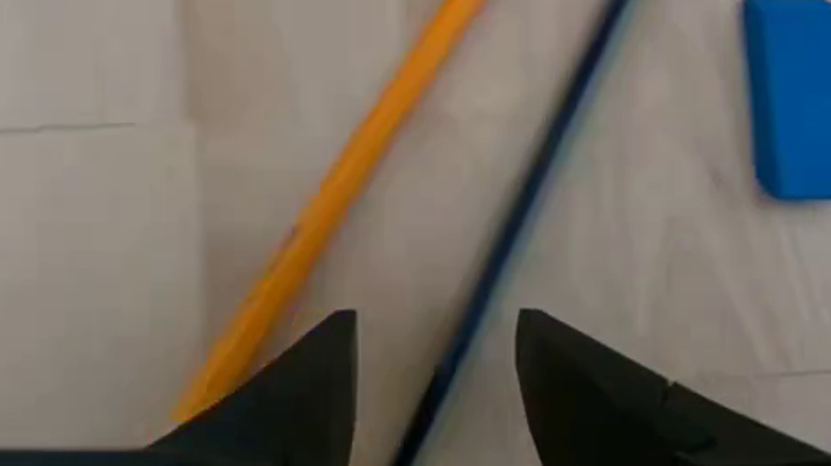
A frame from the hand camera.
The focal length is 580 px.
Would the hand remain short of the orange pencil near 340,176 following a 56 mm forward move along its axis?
no
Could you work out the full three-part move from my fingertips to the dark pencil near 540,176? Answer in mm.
25 mm to the right, 22 mm up and 29 mm forward
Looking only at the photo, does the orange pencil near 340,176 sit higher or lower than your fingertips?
higher
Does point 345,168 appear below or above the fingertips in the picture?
above
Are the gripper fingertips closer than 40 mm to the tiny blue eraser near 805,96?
no
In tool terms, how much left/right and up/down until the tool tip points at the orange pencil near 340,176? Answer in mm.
19 mm to the left and 23 mm up
